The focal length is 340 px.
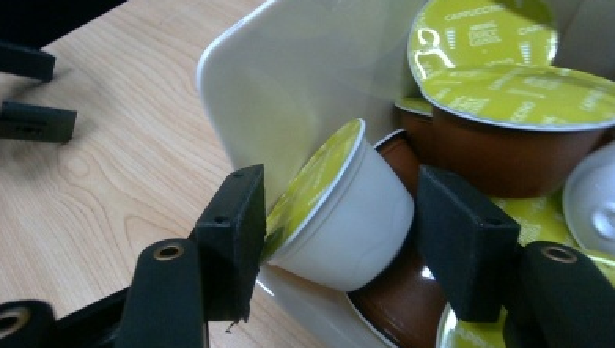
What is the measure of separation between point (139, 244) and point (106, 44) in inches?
9.01

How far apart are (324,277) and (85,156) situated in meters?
0.216

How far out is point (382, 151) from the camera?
125 mm

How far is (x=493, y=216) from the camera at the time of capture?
68mm

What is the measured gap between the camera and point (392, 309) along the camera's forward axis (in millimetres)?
98

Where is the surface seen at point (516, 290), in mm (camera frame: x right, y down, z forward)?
(40, 22, 65)

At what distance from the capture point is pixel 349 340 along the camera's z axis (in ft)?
0.293

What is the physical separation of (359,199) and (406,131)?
2.69 inches

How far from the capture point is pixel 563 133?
0.267ft

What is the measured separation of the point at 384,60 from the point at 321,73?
38mm

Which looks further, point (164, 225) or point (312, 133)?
point (164, 225)

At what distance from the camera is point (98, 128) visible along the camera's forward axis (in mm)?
246

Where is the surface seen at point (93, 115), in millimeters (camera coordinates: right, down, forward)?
(-160, -44, 255)

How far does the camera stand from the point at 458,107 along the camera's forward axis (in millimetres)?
91

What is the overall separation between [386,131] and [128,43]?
270 mm

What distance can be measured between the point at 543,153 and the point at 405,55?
0.252ft

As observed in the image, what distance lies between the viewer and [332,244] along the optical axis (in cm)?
7.8

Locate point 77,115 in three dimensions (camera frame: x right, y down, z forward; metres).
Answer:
(-0.175, -0.044, 0.258)

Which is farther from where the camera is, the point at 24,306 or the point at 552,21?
the point at 552,21

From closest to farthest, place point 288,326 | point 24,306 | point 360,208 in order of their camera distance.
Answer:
1. point 24,306
2. point 360,208
3. point 288,326

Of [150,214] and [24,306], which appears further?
[150,214]

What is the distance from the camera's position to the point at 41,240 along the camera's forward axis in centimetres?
19.4

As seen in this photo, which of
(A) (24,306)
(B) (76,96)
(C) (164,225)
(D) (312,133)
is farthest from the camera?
(B) (76,96)
